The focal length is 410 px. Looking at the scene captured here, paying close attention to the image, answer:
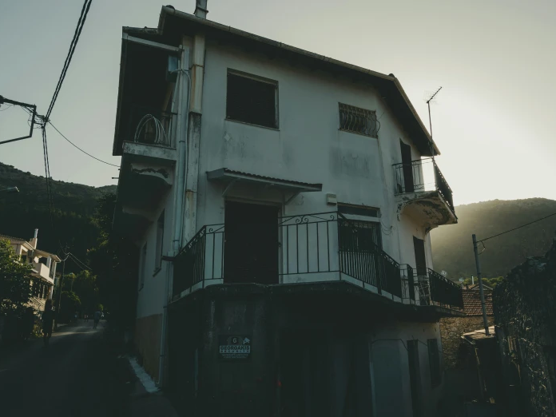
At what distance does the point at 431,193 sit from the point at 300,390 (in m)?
6.32

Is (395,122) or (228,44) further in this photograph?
(395,122)

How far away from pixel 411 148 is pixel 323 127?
4.98m

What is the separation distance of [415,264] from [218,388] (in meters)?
8.32

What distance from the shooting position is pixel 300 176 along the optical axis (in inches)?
384

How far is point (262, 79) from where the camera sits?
10.2m

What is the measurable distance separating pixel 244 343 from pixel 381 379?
4606 millimetres

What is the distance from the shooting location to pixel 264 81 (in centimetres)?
1022

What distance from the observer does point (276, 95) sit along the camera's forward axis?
1026cm

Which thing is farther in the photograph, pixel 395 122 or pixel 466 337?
pixel 466 337

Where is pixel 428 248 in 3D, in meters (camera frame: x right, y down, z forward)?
(5.52, 1.48, 14.92)

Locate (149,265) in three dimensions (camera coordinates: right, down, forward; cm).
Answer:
(-368, 164, 1195)

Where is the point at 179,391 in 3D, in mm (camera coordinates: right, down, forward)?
(-1743, 3232, 7350)

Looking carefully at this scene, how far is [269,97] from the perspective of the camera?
1021 cm

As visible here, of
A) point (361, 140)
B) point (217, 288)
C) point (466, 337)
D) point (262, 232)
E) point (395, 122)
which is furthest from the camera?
point (466, 337)

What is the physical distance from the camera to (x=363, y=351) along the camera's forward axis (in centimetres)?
894

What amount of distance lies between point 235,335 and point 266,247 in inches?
116

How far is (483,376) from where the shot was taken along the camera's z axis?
14496 mm

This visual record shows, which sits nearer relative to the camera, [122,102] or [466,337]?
[122,102]

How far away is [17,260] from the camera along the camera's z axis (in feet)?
69.2

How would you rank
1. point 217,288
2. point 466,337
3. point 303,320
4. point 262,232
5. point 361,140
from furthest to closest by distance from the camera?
1. point 466,337
2. point 361,140
3. point 262,232
4. point 303,320
5. point 217,288

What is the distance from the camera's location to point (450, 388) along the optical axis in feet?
45.9

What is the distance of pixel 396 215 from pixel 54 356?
13.1 meters
